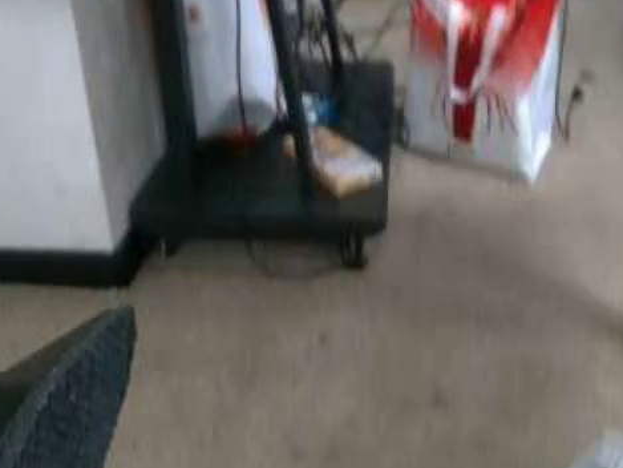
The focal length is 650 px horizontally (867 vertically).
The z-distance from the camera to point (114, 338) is 10.7 centimeters.
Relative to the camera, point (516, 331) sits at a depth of 90.8 centimeters.
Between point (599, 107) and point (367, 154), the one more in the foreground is point (367, 154).
